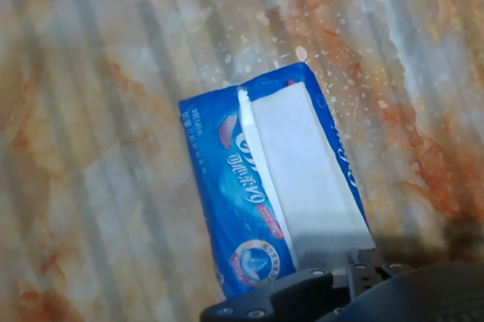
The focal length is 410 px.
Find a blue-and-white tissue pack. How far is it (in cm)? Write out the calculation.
Location: (282, 203)
Edges: (201, 200), (346, 157)
Apparent size = √((346 − 201)² + (200 − 157)²) = 151 px
True size ≈ 9.8 cm
Depth = focal length × true size / apparent size = 410 × 9.8 / 151 = 26.6 cm
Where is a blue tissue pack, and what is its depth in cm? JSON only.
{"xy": [251, 257], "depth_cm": 25.0}
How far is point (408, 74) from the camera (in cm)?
30.9
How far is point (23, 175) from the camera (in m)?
0.310
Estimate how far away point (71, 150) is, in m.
0.310
